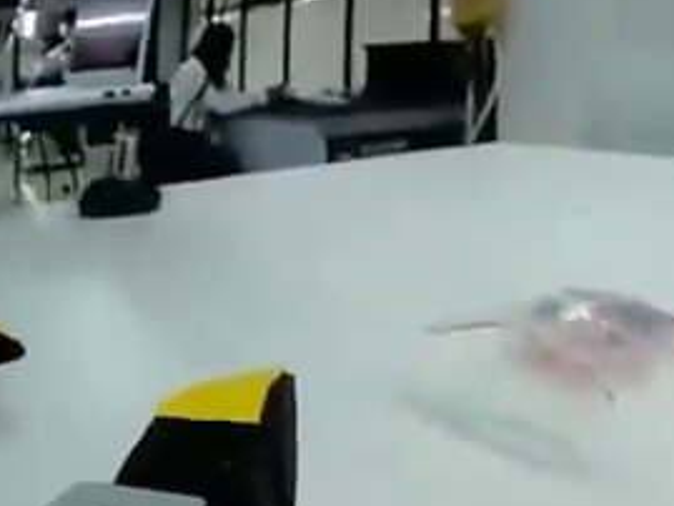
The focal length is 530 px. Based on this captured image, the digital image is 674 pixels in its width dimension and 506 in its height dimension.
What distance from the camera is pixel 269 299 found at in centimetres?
34.7

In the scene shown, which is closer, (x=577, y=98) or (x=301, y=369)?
(x=301, y=369)

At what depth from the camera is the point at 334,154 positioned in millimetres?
2394

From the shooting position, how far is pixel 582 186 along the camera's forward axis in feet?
2.087

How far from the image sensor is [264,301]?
34.2 cm

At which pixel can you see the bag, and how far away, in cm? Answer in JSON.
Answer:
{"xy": [590, 331], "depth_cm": 22.1}

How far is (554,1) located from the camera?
2.433 m

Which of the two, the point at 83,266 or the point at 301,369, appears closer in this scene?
the point at 301,369

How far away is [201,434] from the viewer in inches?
3.61

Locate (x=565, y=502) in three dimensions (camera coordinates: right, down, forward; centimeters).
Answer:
(6.8, 8.8, 15.3)

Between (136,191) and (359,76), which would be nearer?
(136,191)

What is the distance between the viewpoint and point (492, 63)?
2571 millimetres

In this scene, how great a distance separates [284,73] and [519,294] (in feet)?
16.264

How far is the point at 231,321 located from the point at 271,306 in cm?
3.1

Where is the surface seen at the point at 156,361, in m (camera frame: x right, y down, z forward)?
(-0.098, 0.060, 0.267)

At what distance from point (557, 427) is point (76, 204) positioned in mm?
607

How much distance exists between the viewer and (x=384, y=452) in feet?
0.641

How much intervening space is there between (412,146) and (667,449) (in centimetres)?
254.7
